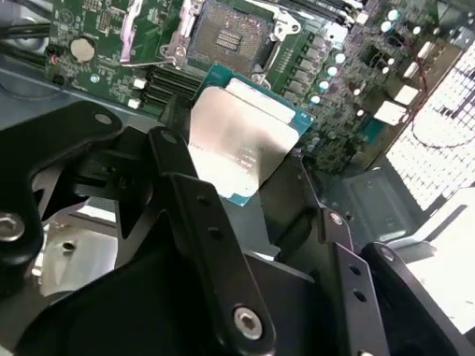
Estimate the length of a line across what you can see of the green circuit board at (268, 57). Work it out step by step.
True size ≈ 30.0 cm
Edge pixels: (49, 57), (407, 57)
Size in pixels = 407 - 49 = 358 px
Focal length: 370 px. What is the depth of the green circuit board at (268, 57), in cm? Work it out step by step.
Depth = focal length * true size / size in pixels = 370 * 30.0 / 358 = 31.0 cm
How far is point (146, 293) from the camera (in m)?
0.067
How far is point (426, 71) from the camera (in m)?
0.302
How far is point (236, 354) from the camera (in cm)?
5.7
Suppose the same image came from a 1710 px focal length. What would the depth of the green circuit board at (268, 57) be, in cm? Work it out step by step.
Depth = focal length * true size / size in pixels = 1710 * 30.0 / 358 = 143.3 cm
